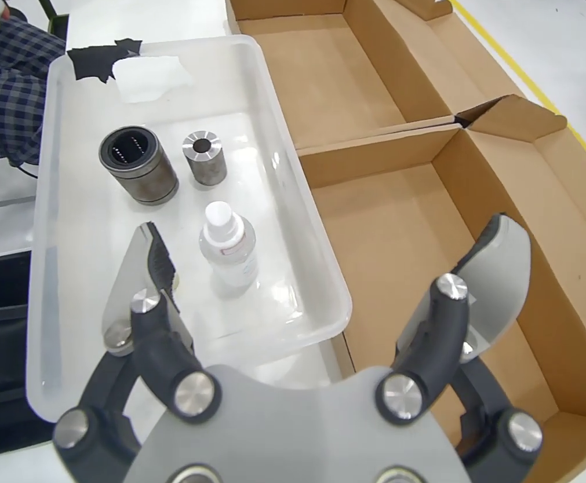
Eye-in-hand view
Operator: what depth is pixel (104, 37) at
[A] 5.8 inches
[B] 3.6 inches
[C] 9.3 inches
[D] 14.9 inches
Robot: D
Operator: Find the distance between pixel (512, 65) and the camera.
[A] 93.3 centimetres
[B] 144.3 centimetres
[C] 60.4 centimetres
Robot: B
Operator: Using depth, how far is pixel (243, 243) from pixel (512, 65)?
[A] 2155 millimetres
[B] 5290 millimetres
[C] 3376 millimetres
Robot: A
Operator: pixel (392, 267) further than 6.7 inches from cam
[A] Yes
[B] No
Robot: A
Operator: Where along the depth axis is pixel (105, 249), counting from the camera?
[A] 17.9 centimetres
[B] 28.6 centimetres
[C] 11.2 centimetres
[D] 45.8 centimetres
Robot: B
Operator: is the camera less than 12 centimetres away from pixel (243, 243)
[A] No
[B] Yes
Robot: A
